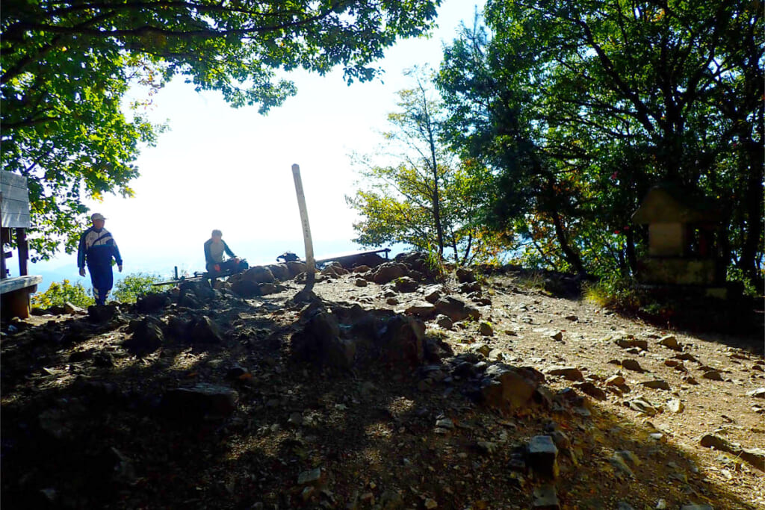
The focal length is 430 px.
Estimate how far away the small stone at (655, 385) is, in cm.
398.4
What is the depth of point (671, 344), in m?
5.43
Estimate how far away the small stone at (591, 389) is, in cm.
365.8
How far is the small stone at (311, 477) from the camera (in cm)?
227.8
